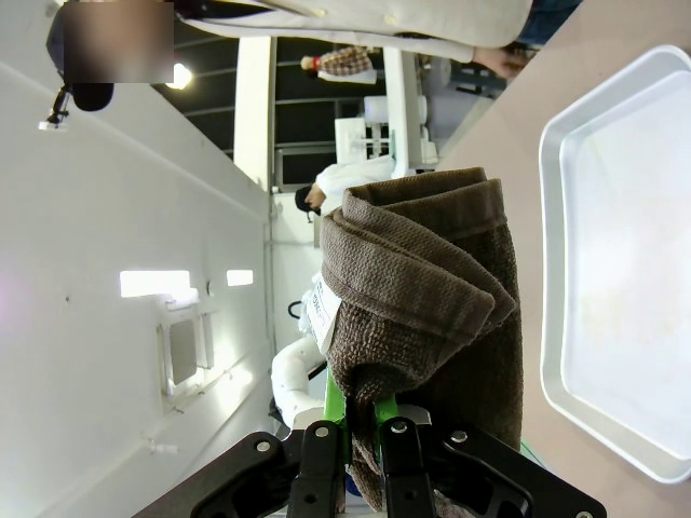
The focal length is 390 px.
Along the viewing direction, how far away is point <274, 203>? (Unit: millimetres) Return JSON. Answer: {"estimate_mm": 5813}
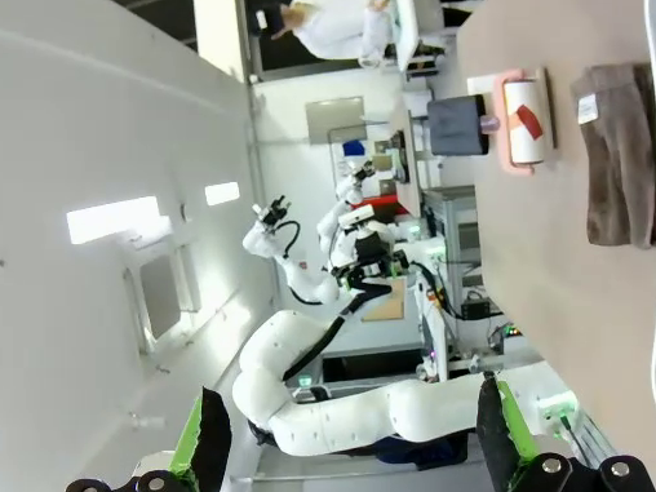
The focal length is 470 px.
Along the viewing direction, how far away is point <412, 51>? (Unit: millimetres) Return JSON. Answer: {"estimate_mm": 1723}
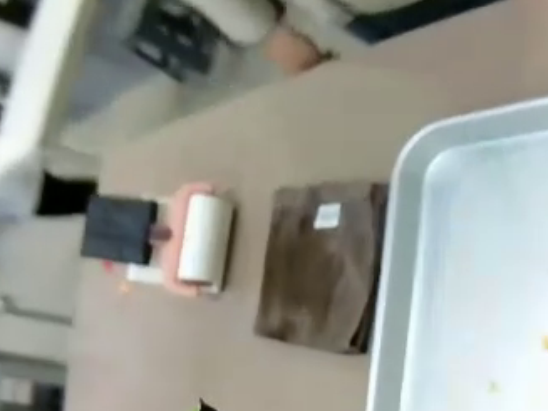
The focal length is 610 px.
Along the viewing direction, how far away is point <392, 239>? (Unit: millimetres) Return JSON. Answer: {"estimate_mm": 509}
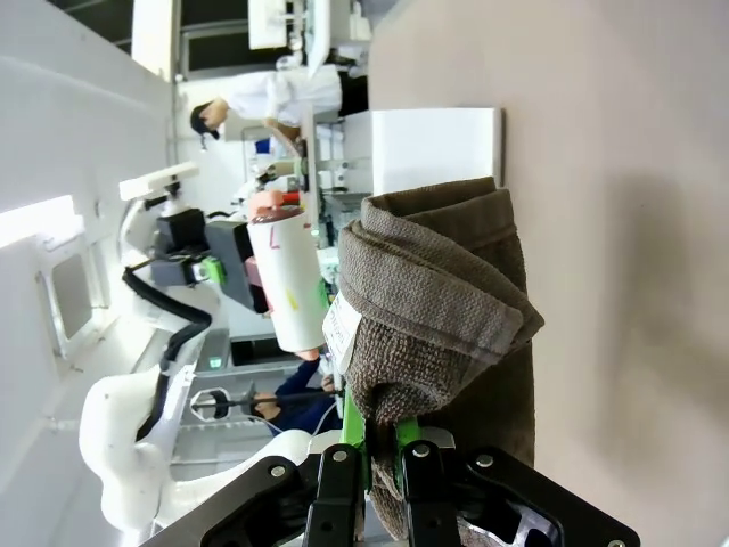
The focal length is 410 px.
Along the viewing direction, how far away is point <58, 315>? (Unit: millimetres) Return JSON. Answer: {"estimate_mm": 2186}
